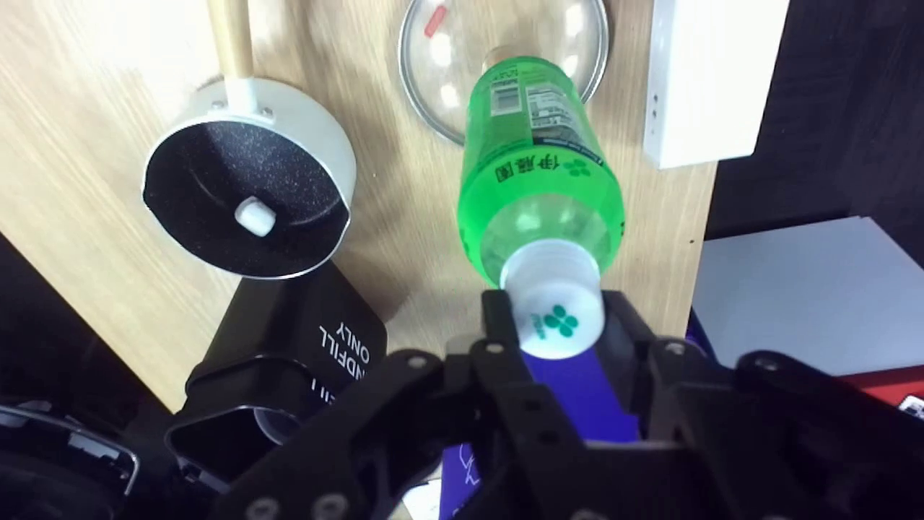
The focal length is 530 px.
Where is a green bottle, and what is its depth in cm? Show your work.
Location: (540, 196)
Opposite edges: (459, 199), (624, 216)
Apparent size = sqrt((624 - 459)**2 + (216 - 199)**2) = 166 px
Real size ~ 6.1 cm
Depth = focal length * real size / apparent size = 530 * 6.1 / 166 = 19.5 cm
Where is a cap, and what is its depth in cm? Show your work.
Location: (550, 273)
Opposite edges: (537, 240), (575, 354)
Apparent size = sqrt((575 - 537)**2 + (354 - 240)**2) = 120 px
Real size ~ 3.8 cm
Depth = focal length * real size / apparent size = 530 * 3.8 / 120 = 16.8 cm
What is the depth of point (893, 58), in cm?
125.0
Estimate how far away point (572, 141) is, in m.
0.195
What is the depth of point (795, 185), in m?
1.478
